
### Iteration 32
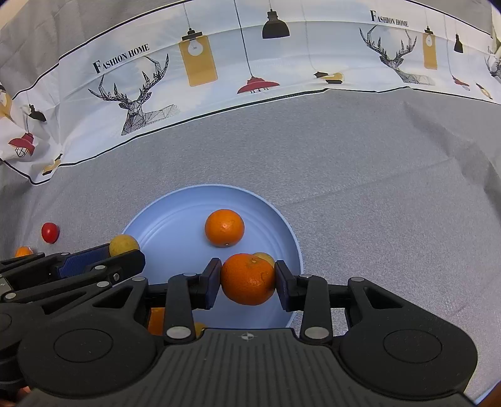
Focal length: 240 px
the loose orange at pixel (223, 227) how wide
1.6 inches


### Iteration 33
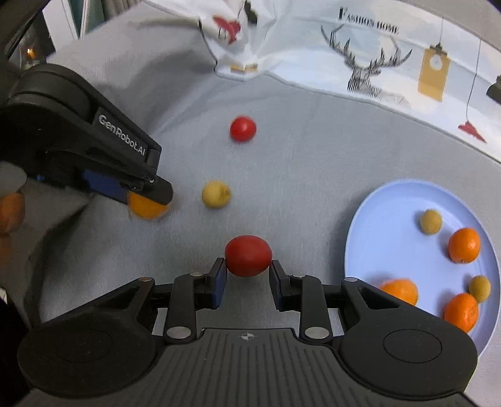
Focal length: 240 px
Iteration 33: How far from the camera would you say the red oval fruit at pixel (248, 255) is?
5.2 inches

